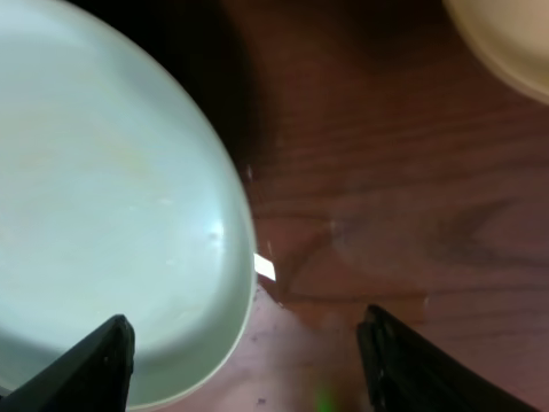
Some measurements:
<question>distance the table at (390, 206) and point (85, 142)
(1) 37 mm
(2) 140 mm
(3) 19 mm
(4) 72 mm</question>
<answer>2</answer>
<question>Can you measure the yellow plate at (526, 45) to point (5, 341)?
(1) 274 mm
(2) 190 mm
(3) 396 mm</question>
<answer>1</answer>
<question>Find the distance between point (130, 349) and point (485, 78).
(1) 603 mm
(2) 1151 mm
(3) 165 mm
(4) 316 mm</question>
<answer>3</answer>
<question>Distance, point (20, 212) to point (355, 310)?
(1) 86 mm
(2) 42 mm
(3) 20 mm
(4) 177 mm</question>
<answer>4</answer>
<question>Depth estimate for the yellow plate at (526, 45), please.
(1) 87 mm
(2) 155 mm
(3) 49 mm
(4) 27 mm</question>
<answer>2</answer>
